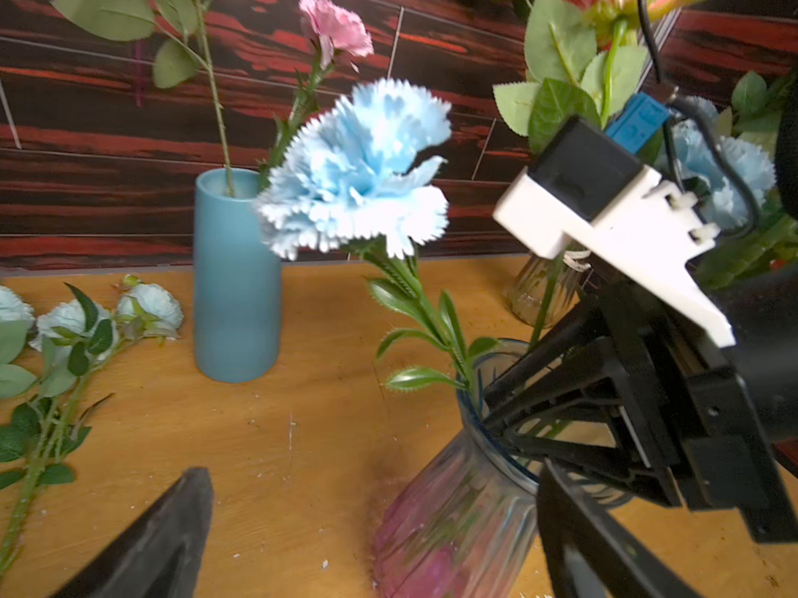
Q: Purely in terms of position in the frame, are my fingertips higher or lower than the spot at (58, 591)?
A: higher
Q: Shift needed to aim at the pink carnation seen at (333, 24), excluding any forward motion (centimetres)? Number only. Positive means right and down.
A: -2.7, -12.7
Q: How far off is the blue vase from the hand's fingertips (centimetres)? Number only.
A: 28.7
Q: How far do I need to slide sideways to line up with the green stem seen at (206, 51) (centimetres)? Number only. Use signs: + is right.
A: -14.4
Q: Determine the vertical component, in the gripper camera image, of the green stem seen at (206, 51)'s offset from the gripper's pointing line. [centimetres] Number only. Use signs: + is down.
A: -10.9
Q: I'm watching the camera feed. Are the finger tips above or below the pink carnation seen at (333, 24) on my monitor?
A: below
